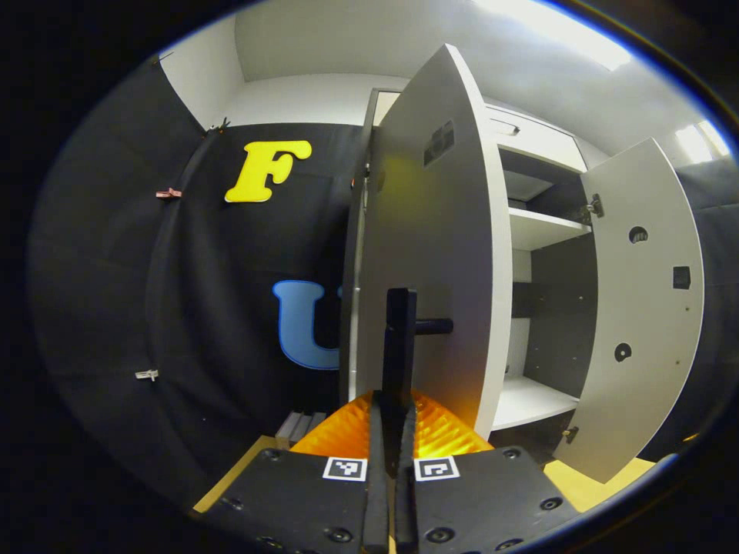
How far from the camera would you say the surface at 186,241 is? 63 cm.
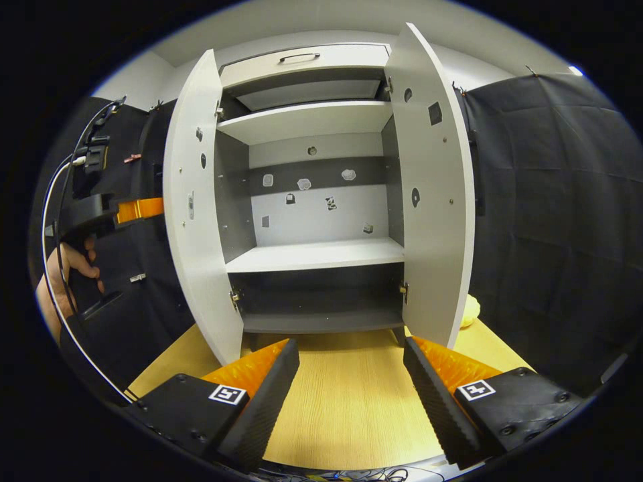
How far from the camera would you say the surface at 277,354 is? 12 cm.
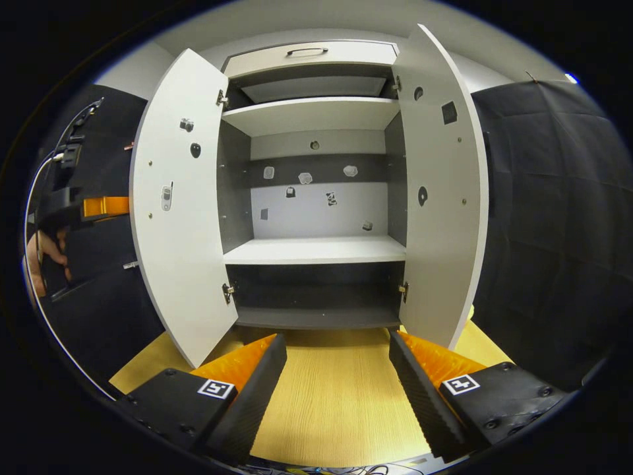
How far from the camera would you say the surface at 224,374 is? 8 cm.
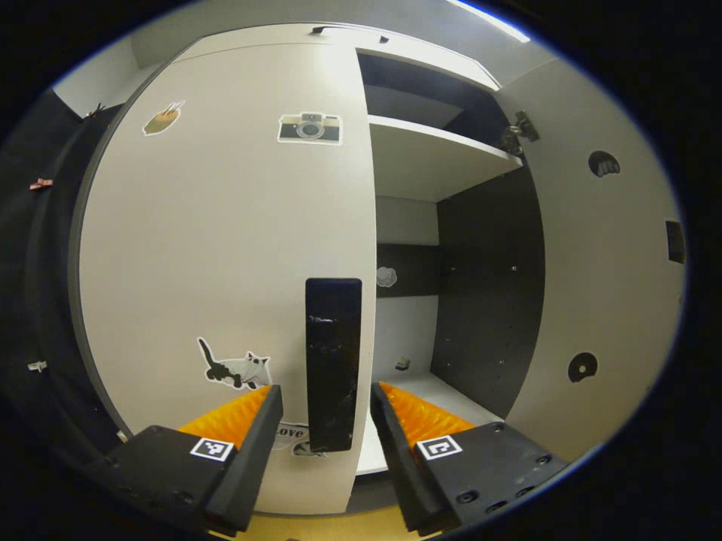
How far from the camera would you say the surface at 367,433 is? 29 cm.
